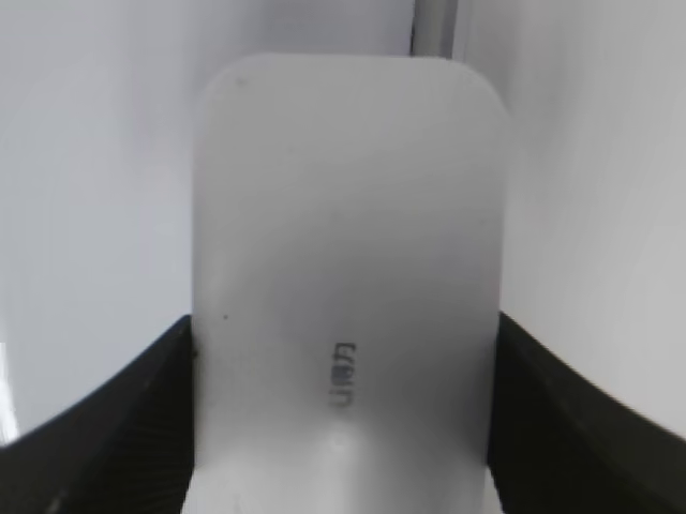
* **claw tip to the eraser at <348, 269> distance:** 0.028 m
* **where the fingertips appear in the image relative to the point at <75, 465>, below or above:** above
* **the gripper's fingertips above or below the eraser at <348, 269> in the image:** below
